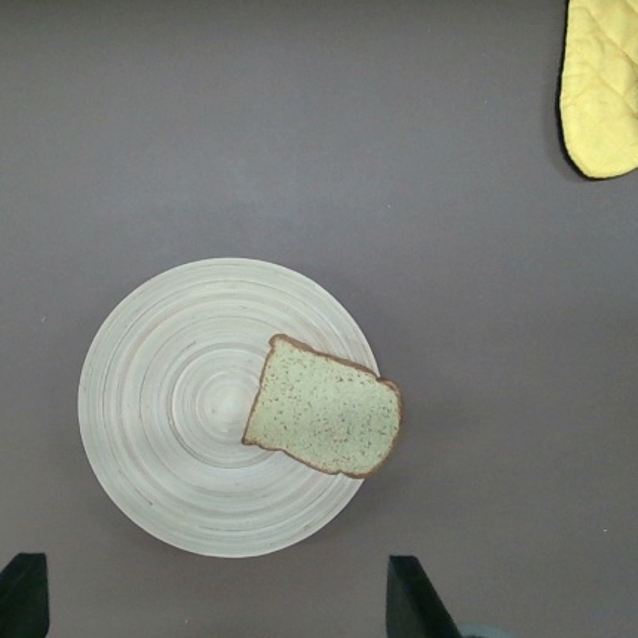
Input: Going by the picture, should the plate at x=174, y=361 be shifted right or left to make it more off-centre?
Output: left
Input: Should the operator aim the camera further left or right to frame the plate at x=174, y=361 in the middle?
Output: left
